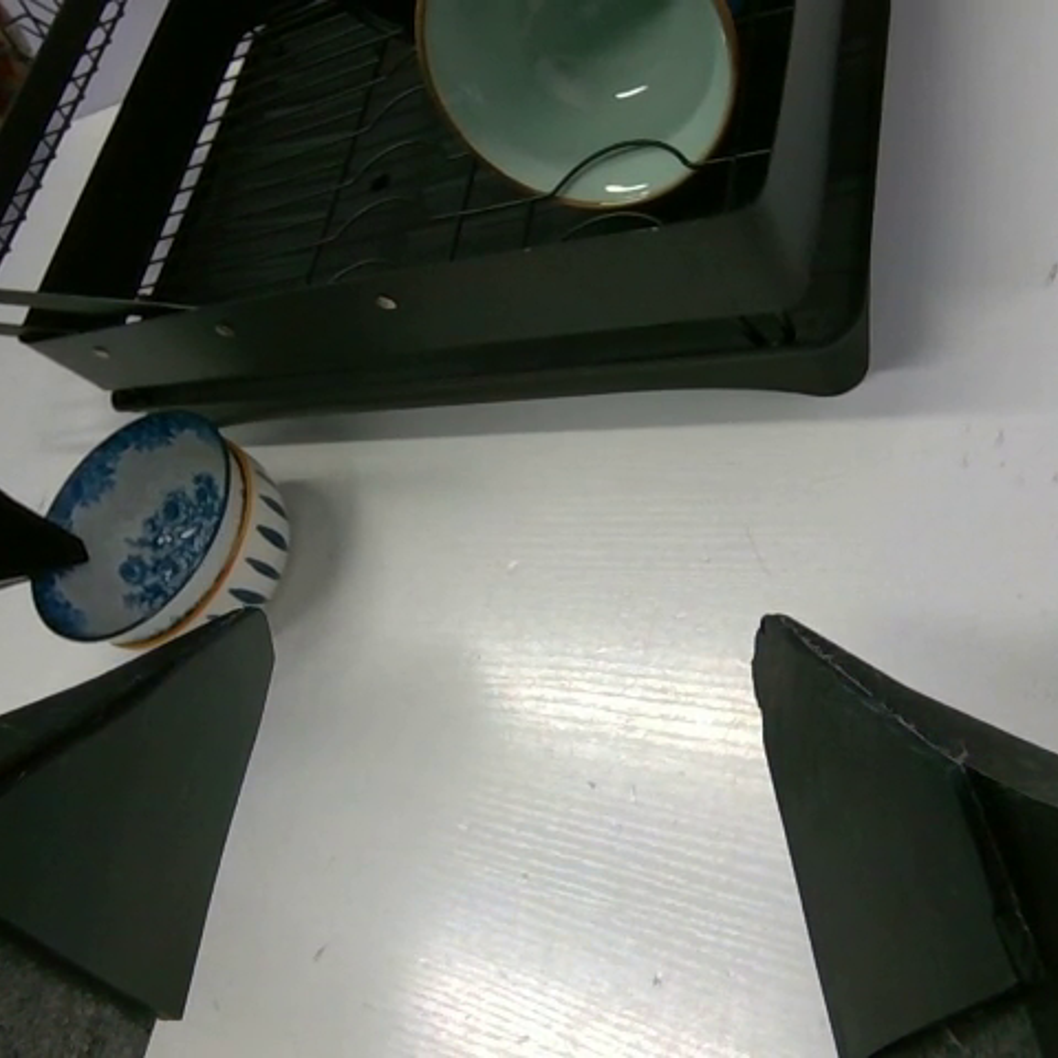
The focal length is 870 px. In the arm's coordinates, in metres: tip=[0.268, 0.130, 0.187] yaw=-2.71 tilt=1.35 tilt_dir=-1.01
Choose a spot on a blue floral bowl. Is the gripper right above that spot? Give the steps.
Blue floral bowl: pixel (155, 501)
Where the gripper would land: (791, 783)
Gap right in the picture ≈ -0.305 m
Gap up in the picture ≈ 0.160 m
Picture right, in the arm's axes = (cos(yaw), sin(yaw)) = (cos(-2.71), sin(-2.71)) = (-0.908, -0.418)
Picture up, in the arm's axes = (-sin(yaw), cos(yaw)) = (0.418, -0.908)
Move = gap right × picture right + gap up × picture up = -0.305 × (-0.908, -0.418) + 0.160 × (0.418, -0.908) = (0.344, -0.018) m
New position = tip + move = (0.268, 0.130) + (0.344, -0.018) = (0.612, 0.112) m
Length of the move = √(0.344² + (-0.018)²) = 0.344 m
Lined up (within 0.02 m)? 0.344 ≥ 0.02, so no
